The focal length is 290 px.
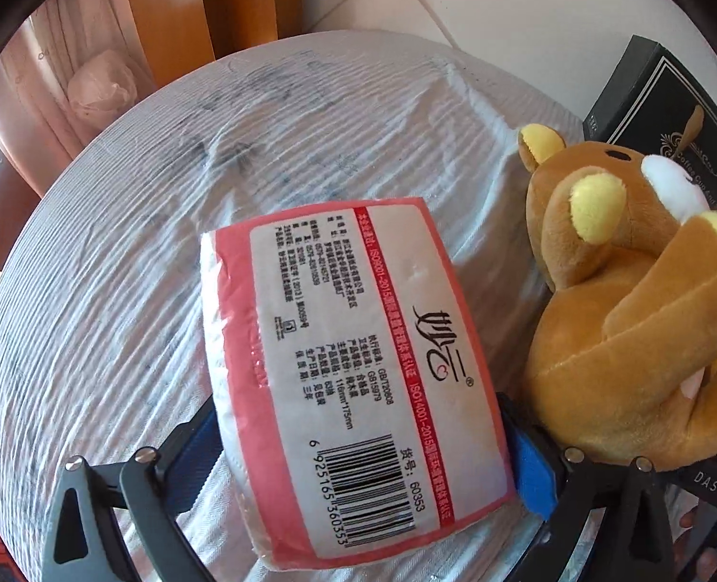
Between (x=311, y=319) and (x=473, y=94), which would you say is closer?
(x=311, y=319)

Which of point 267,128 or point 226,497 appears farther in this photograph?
point 267,128

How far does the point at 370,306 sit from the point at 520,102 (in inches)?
12.31

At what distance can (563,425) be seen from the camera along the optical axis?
0.065 metres

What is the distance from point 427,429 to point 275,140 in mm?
190

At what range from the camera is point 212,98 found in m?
0.202

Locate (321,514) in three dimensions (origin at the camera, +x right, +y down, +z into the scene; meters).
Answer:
(-0.009, 0.055, 0.057)

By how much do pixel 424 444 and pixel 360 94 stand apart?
0.809 ft

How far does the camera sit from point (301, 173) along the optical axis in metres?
0.163

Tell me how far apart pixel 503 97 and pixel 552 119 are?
0.063 meters

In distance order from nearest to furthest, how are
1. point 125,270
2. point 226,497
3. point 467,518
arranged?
point 467,518 → point 226,497 → point 125,270

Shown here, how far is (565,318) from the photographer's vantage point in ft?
0.235

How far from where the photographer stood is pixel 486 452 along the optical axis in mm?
68

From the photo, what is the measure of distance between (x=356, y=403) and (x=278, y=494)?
32 mm

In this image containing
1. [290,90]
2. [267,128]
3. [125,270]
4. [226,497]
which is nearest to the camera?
[226,497]

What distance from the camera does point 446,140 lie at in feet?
0.606

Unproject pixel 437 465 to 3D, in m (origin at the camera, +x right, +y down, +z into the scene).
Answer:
(0.021, 0.045, 0.064)

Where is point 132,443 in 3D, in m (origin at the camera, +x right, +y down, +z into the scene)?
(-0.110, 0.072, 0.096)

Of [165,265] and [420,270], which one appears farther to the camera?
[165,265]

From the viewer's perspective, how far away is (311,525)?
0.181 feet

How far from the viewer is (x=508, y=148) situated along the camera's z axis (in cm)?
18.6

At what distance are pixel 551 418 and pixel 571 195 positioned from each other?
66mm

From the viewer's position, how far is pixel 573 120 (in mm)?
244
